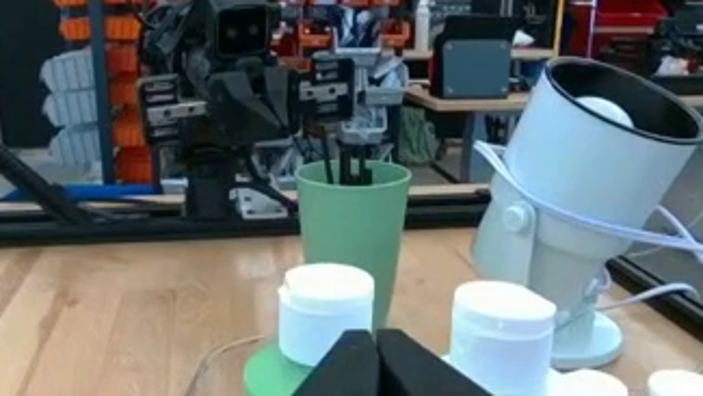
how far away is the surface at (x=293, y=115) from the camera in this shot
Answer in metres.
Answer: 0.553
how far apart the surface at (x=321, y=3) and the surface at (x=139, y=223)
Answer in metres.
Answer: 1.654
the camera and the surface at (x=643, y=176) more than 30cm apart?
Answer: yes
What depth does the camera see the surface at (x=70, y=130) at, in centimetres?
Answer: 256.0
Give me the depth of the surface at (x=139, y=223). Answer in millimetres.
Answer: 725
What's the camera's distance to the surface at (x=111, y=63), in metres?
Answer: 2.462
